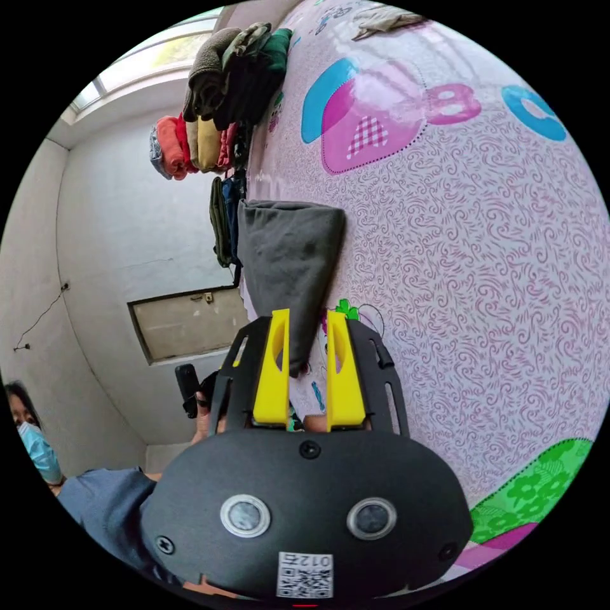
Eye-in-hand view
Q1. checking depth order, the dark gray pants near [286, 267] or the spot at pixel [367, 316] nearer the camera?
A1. The spot at pixel [367, 316].

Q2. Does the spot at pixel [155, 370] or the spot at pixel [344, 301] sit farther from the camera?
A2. The spot at pixel [155, 370].

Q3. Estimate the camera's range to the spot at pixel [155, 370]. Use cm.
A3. About 189.8 cm.

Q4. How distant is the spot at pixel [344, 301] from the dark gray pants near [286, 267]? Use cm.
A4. About 9.6 cm.

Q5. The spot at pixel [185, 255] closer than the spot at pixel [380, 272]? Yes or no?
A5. No.

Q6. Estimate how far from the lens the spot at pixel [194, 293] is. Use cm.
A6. About 199.2 cm.

